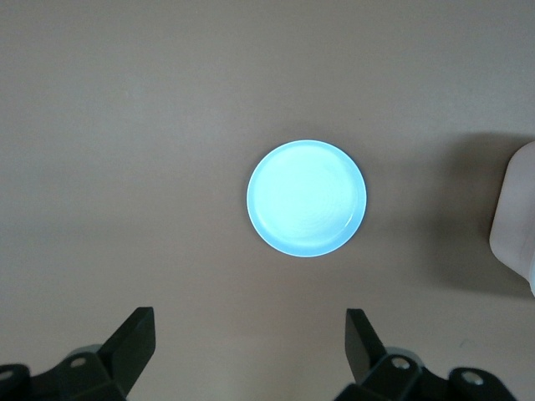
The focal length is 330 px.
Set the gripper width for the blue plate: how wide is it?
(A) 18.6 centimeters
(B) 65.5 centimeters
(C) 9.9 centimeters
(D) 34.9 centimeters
(A)

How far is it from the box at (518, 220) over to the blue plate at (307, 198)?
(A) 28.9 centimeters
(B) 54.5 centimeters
(A)

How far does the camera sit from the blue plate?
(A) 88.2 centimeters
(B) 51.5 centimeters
(B)

